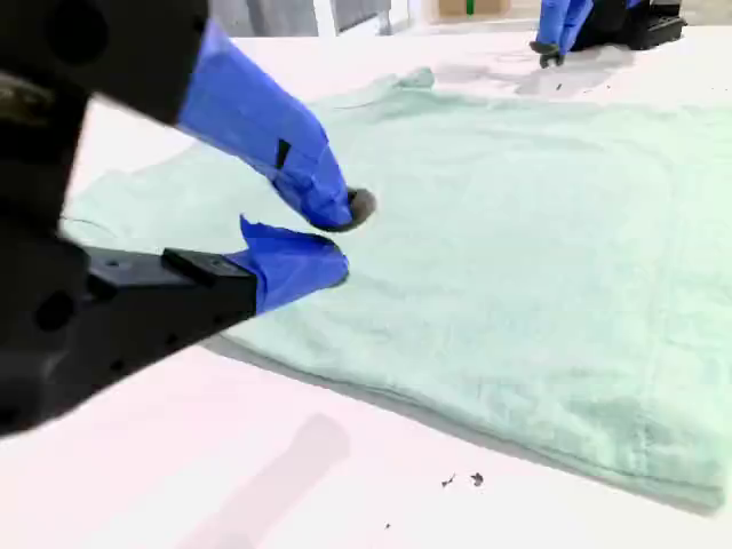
[request] What's the distance from my viewpoint to point (532, 325)?
[reply] 197 mm
[request] Camera-to-point (419, 205) range?
[reply] 274 mm
[request] What's the distance to point (517, 133) from the camera position?
[reply] 337 mm
[request] What's the depth to point (459, 227)?
[reply] 254 mm
[request] At what distance from the camera does point (710, 98) appear?
[reply] 358 mm
[request] Can you tell how far point (551, 357) is from the camera?
[reply] 183 mm
